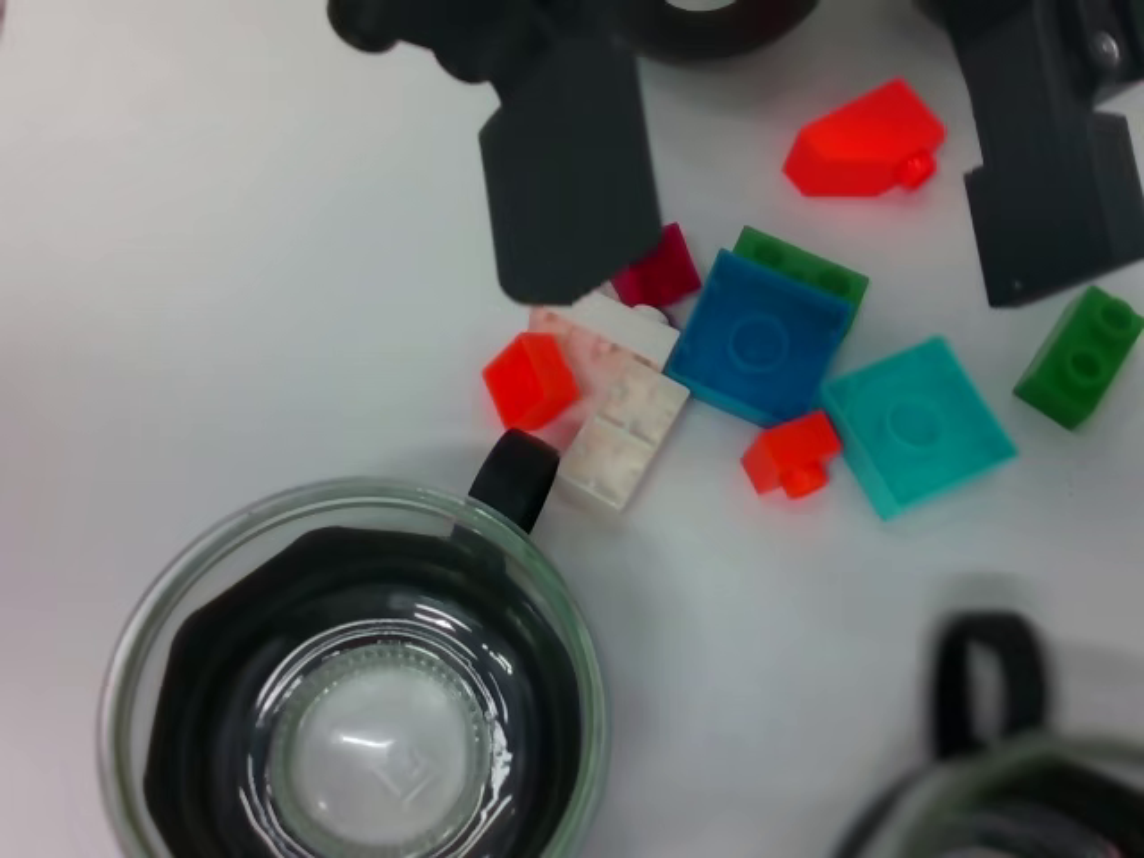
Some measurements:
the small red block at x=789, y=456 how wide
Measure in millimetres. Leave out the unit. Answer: 20
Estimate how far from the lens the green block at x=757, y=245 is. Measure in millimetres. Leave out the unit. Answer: 248
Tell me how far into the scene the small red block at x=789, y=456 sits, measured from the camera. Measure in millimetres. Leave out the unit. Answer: 228
